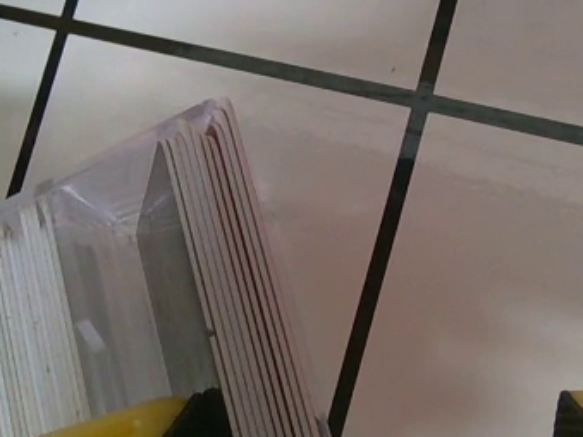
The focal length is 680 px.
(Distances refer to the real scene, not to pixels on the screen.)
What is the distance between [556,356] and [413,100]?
0.063m

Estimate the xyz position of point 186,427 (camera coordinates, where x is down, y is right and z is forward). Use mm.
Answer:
(26, -13, 88)

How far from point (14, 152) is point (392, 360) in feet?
0.373

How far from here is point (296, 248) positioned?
15.8 cm

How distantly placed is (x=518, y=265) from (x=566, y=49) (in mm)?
48

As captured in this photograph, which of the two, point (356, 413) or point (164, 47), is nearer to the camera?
point (356, 413)

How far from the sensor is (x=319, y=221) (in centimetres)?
15.6

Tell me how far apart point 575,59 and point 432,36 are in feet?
0.104

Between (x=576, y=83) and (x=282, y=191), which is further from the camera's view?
(x=282, y=191)

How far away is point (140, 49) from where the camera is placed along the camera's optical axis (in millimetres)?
177

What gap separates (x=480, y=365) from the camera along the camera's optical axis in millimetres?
141

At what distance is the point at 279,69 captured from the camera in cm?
16.3

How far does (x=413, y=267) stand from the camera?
14.8cm

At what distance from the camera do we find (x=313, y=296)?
155 millimetres

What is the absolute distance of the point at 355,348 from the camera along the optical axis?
0.495ft

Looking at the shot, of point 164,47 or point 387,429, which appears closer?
point 387,429

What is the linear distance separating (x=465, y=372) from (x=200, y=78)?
94 millimetres

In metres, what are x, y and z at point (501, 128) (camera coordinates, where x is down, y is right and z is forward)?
(-0.020, 0.046, 0.143)

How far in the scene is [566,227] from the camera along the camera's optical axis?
0.449ft

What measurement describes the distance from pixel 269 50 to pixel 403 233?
0.181 feet

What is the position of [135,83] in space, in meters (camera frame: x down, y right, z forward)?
(-0.034, -0.039, 0.176)
